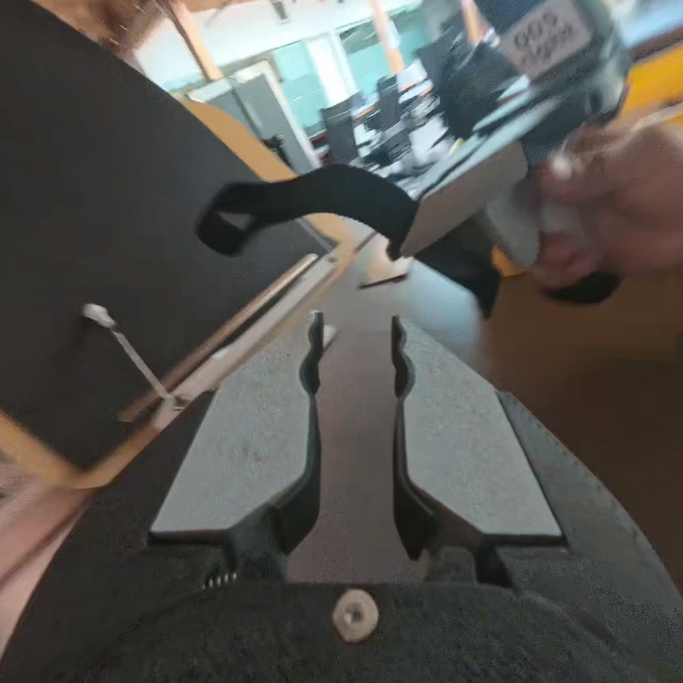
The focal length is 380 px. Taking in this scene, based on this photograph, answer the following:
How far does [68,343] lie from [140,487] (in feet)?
0.78

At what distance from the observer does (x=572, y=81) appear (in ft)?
0.58

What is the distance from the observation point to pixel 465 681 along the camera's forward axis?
42mm

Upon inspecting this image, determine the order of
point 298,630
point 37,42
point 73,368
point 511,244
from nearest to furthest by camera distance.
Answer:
point 298,630, point 511,244, point 73,368, point 37,42

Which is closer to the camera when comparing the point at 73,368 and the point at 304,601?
the point at 304,601

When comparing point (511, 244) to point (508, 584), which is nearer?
point (508, 584)

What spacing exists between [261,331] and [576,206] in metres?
0.23

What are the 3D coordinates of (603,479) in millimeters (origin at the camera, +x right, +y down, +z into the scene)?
(133, 70, 183)

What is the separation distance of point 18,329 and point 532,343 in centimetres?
35.4

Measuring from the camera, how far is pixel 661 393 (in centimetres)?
20.4

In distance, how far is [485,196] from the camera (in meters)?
0.16

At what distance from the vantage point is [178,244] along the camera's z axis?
1.070ft

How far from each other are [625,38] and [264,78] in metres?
1.27

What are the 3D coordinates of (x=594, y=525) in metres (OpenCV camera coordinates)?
(0.043, 0.032, 0.062)

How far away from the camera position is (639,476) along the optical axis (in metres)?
0.18

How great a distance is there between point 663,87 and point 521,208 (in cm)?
38.2

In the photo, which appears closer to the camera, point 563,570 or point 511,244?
point 563,570

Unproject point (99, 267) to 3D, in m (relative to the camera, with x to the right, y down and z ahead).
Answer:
(-0.178, -0.054, 0.291)

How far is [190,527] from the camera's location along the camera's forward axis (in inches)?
2.55

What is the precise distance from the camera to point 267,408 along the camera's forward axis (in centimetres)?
9.0

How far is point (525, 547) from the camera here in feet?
0.20

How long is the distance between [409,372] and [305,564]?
0.18 m

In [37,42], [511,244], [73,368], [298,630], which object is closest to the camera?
[298,630]
